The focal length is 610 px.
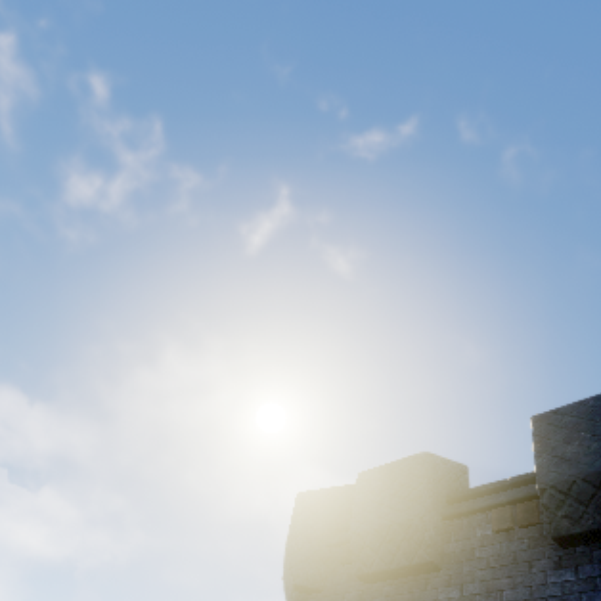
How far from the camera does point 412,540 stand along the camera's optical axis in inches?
342

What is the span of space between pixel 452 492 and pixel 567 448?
224 cm

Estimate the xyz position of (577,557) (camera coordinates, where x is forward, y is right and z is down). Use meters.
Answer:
(7.44, 3.29, 3.19)

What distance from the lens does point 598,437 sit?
25.8 feet

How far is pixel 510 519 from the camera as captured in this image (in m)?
8.32

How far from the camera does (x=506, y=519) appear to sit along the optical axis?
835 cm

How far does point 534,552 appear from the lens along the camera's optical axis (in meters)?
7.83

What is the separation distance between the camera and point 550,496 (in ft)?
25.4

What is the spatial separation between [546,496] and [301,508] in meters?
4.45

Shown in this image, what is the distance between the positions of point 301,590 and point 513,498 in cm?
375

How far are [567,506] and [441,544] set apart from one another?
1.95 meters

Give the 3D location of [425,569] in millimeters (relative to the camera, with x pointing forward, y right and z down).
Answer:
(8524, 1753, 3914)

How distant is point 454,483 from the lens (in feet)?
32.3

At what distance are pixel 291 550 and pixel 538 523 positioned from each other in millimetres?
4060

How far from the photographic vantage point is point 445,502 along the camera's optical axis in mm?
9354

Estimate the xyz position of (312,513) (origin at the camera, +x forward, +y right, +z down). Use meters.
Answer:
(10.67, 0.19, 3.94)

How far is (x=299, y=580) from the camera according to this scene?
9669 mm
